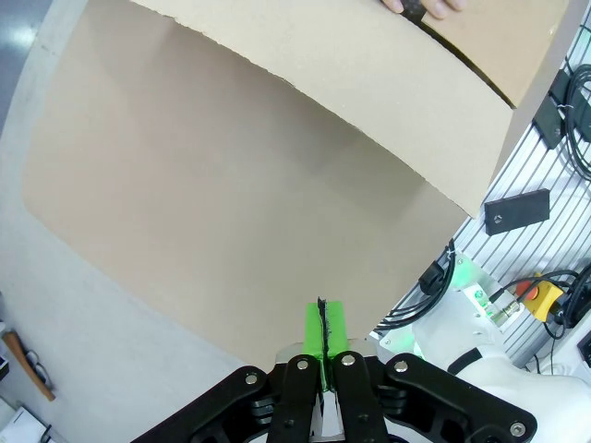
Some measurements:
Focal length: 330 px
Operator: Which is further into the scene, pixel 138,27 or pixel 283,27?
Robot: I think pixel 138,27.
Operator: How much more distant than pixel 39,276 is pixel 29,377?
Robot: Roughly 36.7 centimeters.
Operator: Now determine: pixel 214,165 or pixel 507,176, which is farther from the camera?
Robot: Pixel 507,176 is farther.
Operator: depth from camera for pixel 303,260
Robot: Maybe 42.7 centimeters.
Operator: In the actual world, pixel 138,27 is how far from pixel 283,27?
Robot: That's roughly 25.0 centimeters.
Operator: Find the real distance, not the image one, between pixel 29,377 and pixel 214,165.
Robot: Somewhere around 284.4 centimeters.
